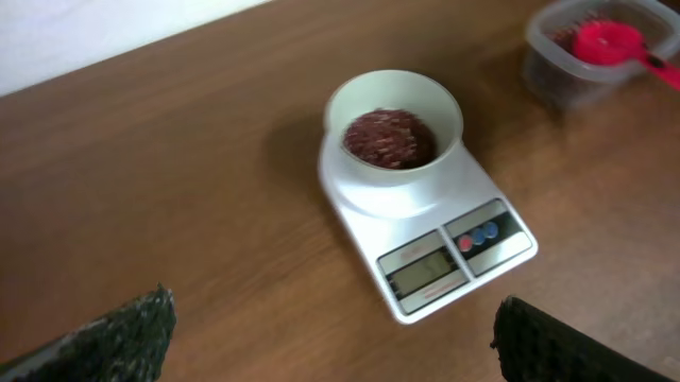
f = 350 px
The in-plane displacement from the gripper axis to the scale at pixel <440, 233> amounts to 9.4cm right and 10.6cm down.
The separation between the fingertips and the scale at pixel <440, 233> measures 24.8cm.
